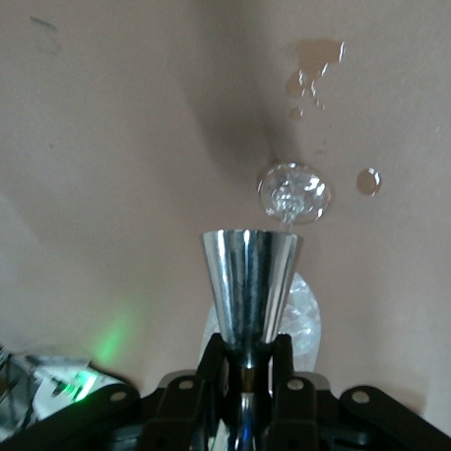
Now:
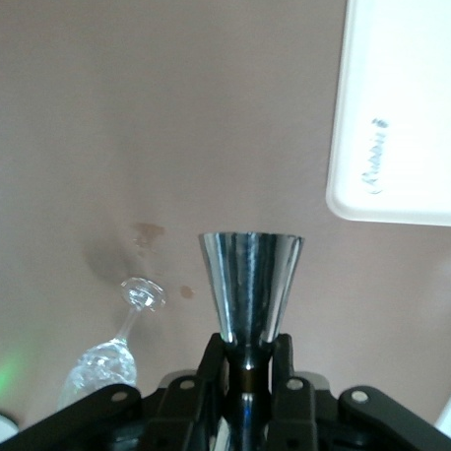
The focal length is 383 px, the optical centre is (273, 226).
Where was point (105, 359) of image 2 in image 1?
hidden
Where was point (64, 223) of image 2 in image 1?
[167, 69]
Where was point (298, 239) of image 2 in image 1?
moved
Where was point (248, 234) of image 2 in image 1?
moved
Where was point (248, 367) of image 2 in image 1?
moved
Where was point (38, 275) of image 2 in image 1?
[138, 181]
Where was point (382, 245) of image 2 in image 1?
out of view
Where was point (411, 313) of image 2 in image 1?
out of view
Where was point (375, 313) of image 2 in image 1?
out of view
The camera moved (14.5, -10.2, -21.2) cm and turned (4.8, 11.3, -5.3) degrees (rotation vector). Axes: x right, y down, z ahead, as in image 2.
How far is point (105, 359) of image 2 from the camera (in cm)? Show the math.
Same point in image 1: hidden, so can't triangulate
Estimated depth: about 45.9 cm
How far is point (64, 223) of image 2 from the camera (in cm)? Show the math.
Same point in image 1: (167, 69)
Lens distortion: small
Without the rotation = (167, 69) rotated by (-4.8, -11.3, 5.3) degrees = (100, 82)
Parallax in y = 82 - 223 = -141 px
Pixels from centre = 82 - 226 = -144 px
Depth = (focal length * move down - pixels from centre * move ahead) / parallax = (383 * (-10.2) - (-144) * (-21.2)) / (-141) = (-3906.6 - 3052.8) / (-141) = -6959.4 / (-141) = 49.4 cm
